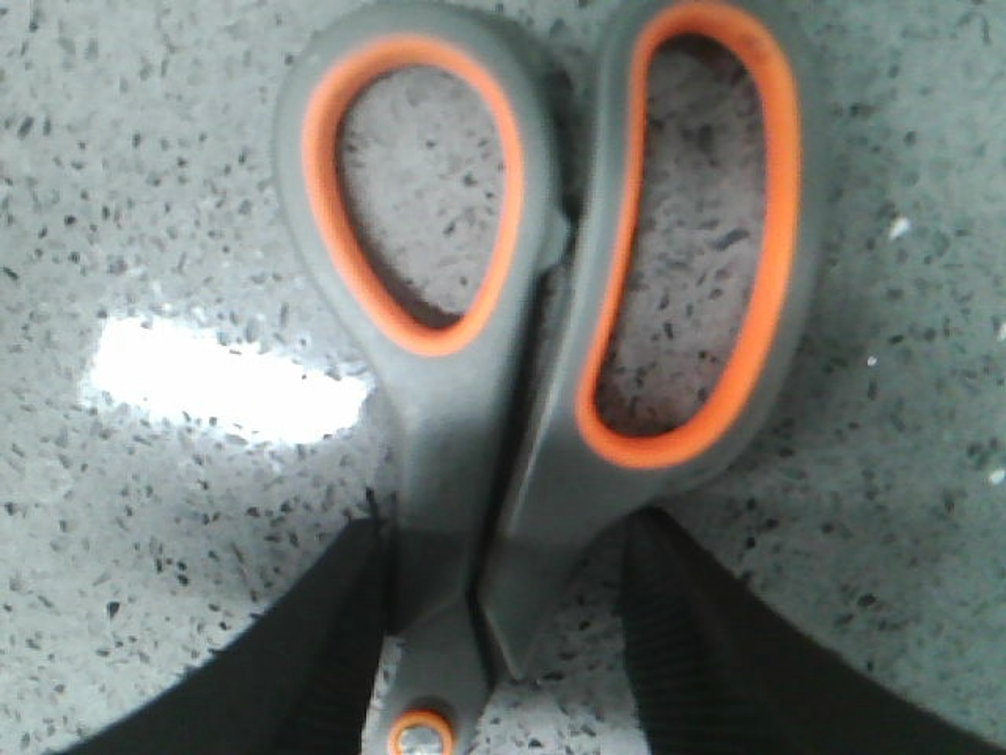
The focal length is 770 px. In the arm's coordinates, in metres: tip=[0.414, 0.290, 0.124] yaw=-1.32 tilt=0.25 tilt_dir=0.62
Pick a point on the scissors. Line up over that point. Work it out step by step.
Scissors: at (458, 427)
Spot straight below the gripper: (513, 570)
Offset right in the image ≈ -0.006 m
Offset up in the image ≈ 0.023 m
Image right, in the arm's axes = (cos(yaw), sin(yaw)) = (cos(-1.32), sin(-1.32)) = (0.248, -0.969)
Image up, in the arm's axes = (-sin(yaw), cos(yaw)) = (0.969, 0.248)
Move = offset right × image right + offset up × image up = -0.006 × (0.248, -0.969) + 0.023 × (0.969, 0.248) = (0.021, 0.012) m
Target = tip + move = (0.414, 0.290) + (0.021, 0.012) = (0.435, 0.302) m
Length of the move = √(0.021² + 0.012²) = 0.024 m
Already lined up (within 0.02 m)? 0.024 ≥ 0.02, so no
